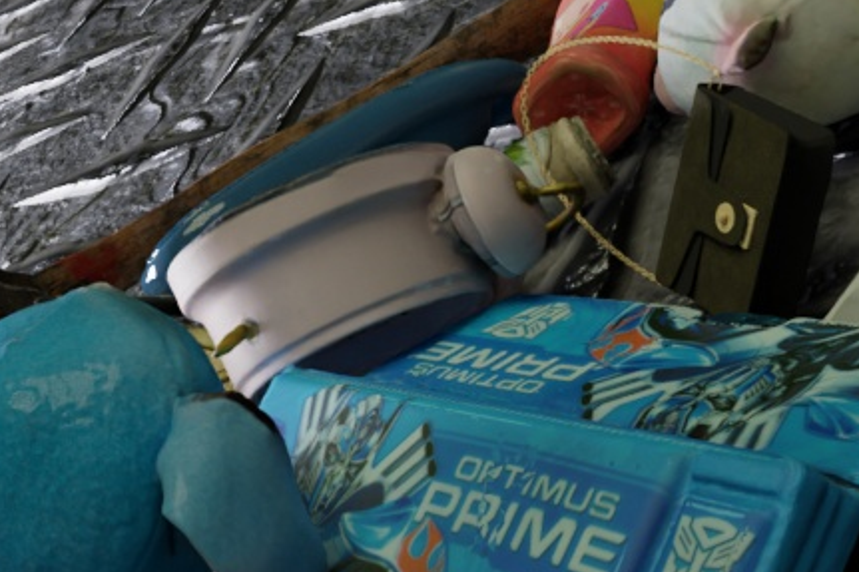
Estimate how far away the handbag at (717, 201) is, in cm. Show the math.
Endpoints: (786, 106), (689, 301)
True size ~ 8.0 cm
Size in pixels = sqrt((786 - 689)**2 + (301 - 106)**2) = 218 px
Focal length ~ 1830 px
Depth = focal length * true size / size in pixels = 1830 * 8.0 / 218 = 67.2 cm
